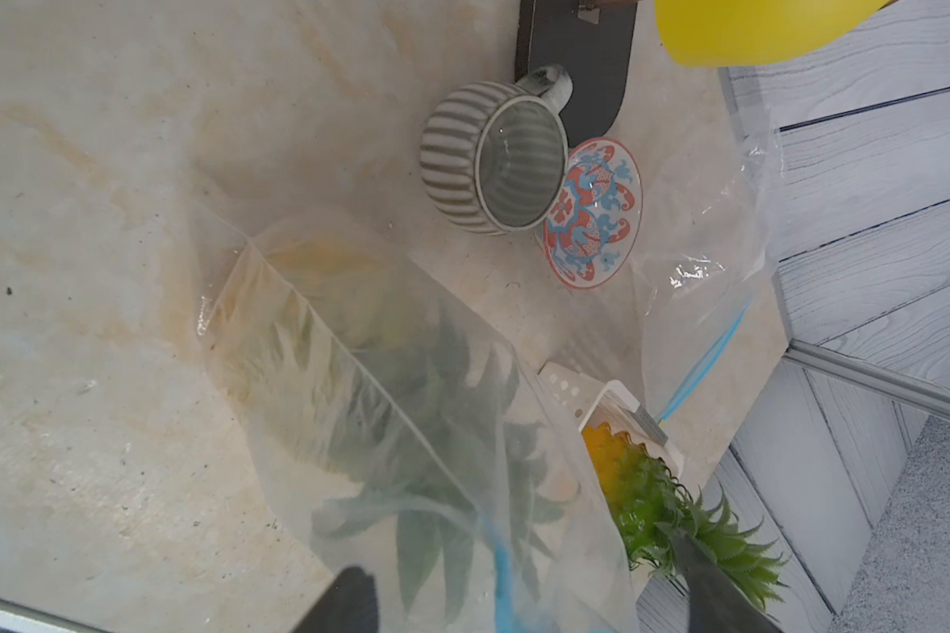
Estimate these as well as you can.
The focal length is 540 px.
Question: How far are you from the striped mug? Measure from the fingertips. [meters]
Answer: roughly 0.324 m

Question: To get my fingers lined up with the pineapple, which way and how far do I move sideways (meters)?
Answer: 0.123 m to the right to line up with the pineapple.

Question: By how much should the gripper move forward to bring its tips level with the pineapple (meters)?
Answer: Estimated 0.294 m.

